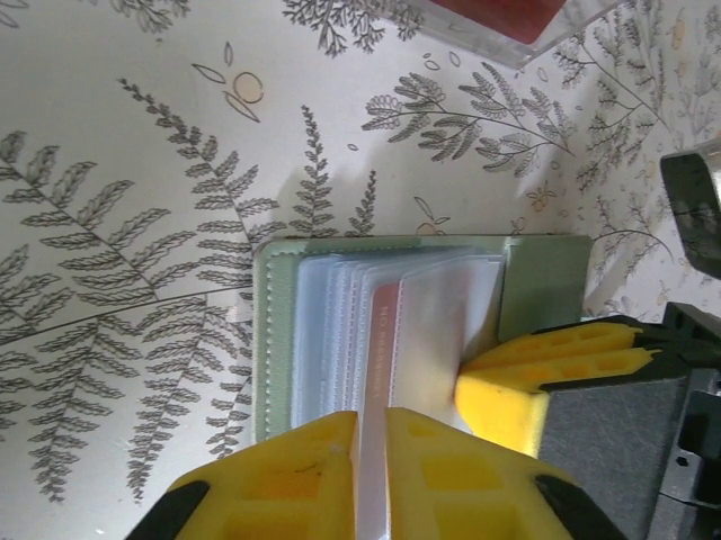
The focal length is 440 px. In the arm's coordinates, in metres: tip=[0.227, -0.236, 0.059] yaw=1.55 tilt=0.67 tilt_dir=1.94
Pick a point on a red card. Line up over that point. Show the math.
Red card: at (383, 338)
Spot straight below the gripper: (294, 372)
Offset right in the picture ≈ 0.024 m
Offset up in the picture ≈ 0.007 m
Picture right, in the arm's axes = (cos(yaw), sin(yaw)) = (cos(1.55), sin(1.55)) = (0.021, 1.000)
Picture up, in the arm's axes = (-sin(yaw), cos(yaw)) = (-1.000, 0.021)
Move = offset right * picture right + offset up * picture up = 0.024 * (0.021, 1.000) + 0.007 * (-1.000, 0.021) = (-0.006, 0.024) m
Goal = tip + move = (0.227, -0.236) + (-0.006, 0.024) = (0.221, -0.212) m
Distance to move = sqrt((-0.006)^2 + 0.024^2) = 0.025 m
Lined up before the move (within 0.02 m)? 0.025 >= 0.02, so no
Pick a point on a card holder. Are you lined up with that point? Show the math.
Card holder: at (546, 281)
Spot straight below the gripper: (294, 372)
Offset right in the picture ≈ 0.121 m
Offset up in the picture ≈ 0.008 m
Picture right, in the arm's axes = (cos(yaw), sin(yaw)) = (cos(1.55), sin(1.55)) = (0.021, 1.000)
Picture up, in the arm's axes = (-sin(yaw), cos(yaw)) = (-1.000, 0.021)
Move = offset right * picture right + offset up * picture up = 0.121 * (0.021, 1.000) + 0.008 * (-1.000, 0.021) = (-0.005, 0.121) m
Goal = tip + move = (0.227, -0.236) + (-0.005, 0.121) = (0.222, -0.115) m
Distance to move = sqrt((-0.005)^2 + 0.121^2) = 0.121 m
Lined up (within 0.02 m)? 0.121 >= 0.02, so no
